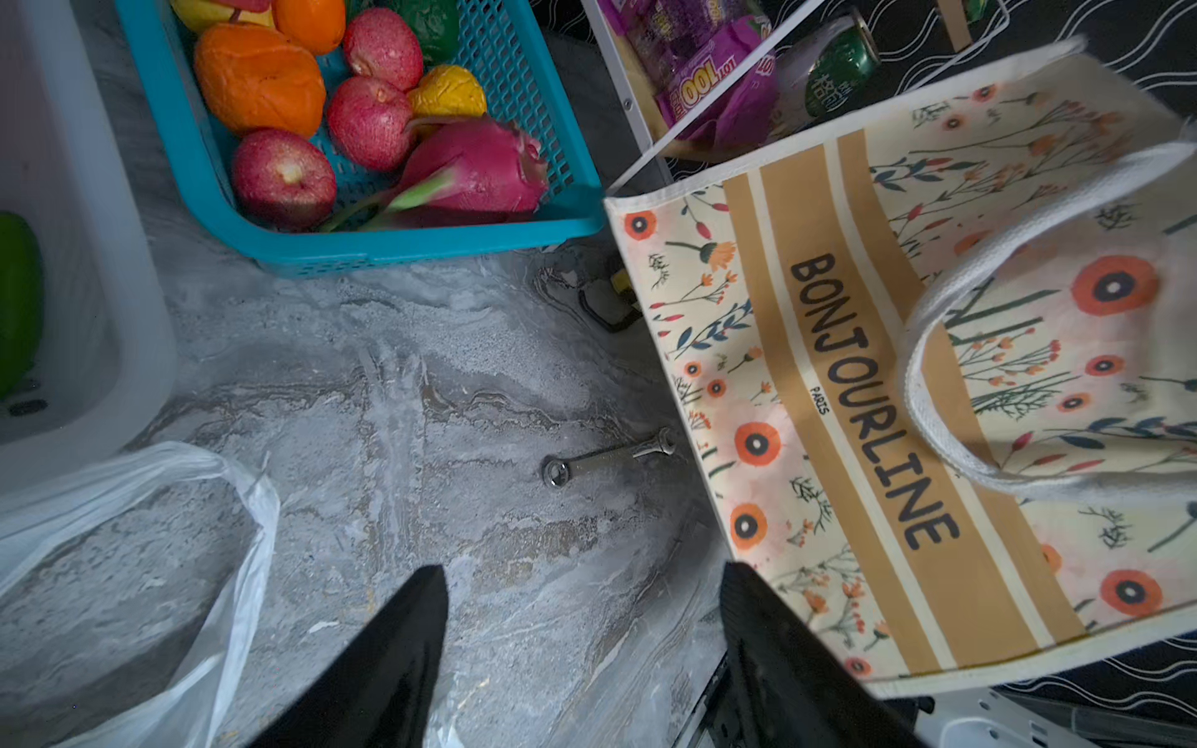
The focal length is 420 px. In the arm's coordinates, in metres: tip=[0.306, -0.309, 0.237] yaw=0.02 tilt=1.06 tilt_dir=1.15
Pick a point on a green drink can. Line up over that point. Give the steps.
Green drink can: pixel (833, 60)
Going straight down, the gripper lands at: (357, 575)
Offset right in the image ~ 0.248 m
Offset up in the image ~ 0.374 m
Image right, in the arm's axes = (cos(yaw), sin(yaw)) = (cos(0.02), sin(0.02)) = (1.000, 0.020)
Image up, in the arm's axes = (-sin(yaw), cos(yaw)) = (-0.020, 1.000)
Move = offset right * image right + offset up * image up = 0.248 * (1.000, 0.020) + 0.374 * (-0.020, 1.000) = (0.241, 0.379) m
New position = tip + move = (0.306, -0.309) + (0.241, 0.379) = (0.547, 0.070) m
Length of the move = sqrt(0.241**2 + 0.379**2) = 0.449 m
Lined up already (within 0.02 m)? 0.449 >= 0.02, so no
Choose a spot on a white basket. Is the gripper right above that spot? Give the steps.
White basket: pixel (101, 375)
Going straight down, the gripper lands at: (357, 575)
Offset right in the image ~ -0.115 m
Offset up in the image ~ 0.061 m
Image right, in the arm's axes = (cos(yaw), sin(yaw)) = (cos(0.02), sin(0.02)) = (1.000, 0.020)
Image up, in the arm's axes = (-sin(yaw), cos(yaw)) = (-0.020, 1.000)
Move = offset right * image right + offset up * image up = -0.115 * (1.000, 0.020) + 0.061 * (-0.020, 1.000) = (-0.116, 0.059) m
New position = tip + move = (0.306, -0.309) + (-0.116, 0.059) = (0.190, -0.250) m
Length of the move = sqrt((-0.116)**2 + 0.059**2) = 0.130 m
Lined up (within 0.02 m)? 0.130 >= 0.02, so no
